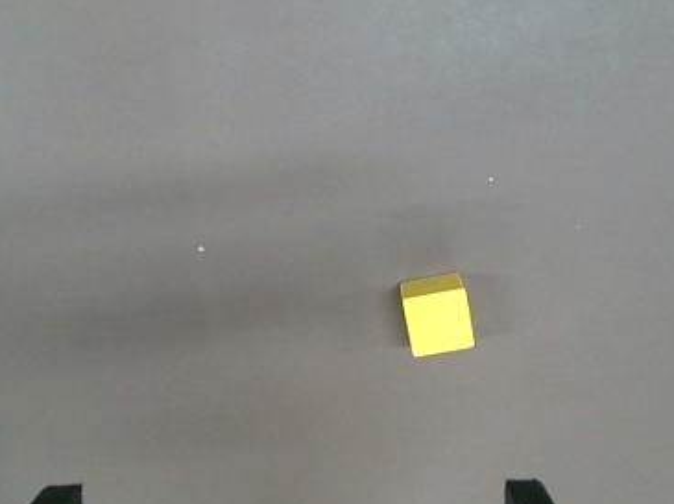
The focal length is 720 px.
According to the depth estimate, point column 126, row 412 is 650 mm from the camera.
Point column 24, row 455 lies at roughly 667 mm from the camera.
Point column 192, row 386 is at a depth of 640 mm.
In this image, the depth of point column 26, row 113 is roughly 587 mm.
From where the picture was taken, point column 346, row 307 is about 614 mm away.
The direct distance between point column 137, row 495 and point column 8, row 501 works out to 126 mm.
